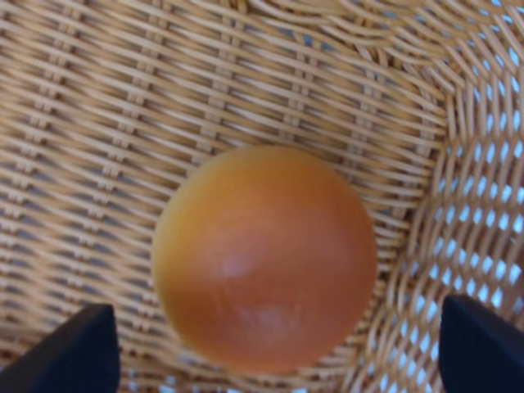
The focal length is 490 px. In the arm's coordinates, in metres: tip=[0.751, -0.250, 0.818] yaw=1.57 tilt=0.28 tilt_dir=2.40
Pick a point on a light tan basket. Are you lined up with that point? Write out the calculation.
Light tan basket: at (123, 123)
Going straight down, the gripper lands at: (242, 255)
Error right in the image ~ -0.039 m
Error up in the image ~ 0.047 m
Image right, in the arm's axes = (cos(yaw), sin(yaw)) = (cos(1.57), sin(1.57)) = (0.001, 1.000)
Image up, in the arm's axes = (-sin(yaw), cos(yaw)) = (-1.000, 0.001)
Move = error right * image right + error up * image up = -0.039 * (0.001, 1.000) + 0.047 * (-1.000, 0.001) = (-0.047, -0.039) m
New position = tip + move = (0.751, -0.250) + (-0.047, -0.039) = (0.704, -0.289) m
Length of the move = sqrt((-0.047)**2 + (-0.039)**2) = 0.061 m
Lined up (within 0.02 m)? 0.061 >= 0.02, so no
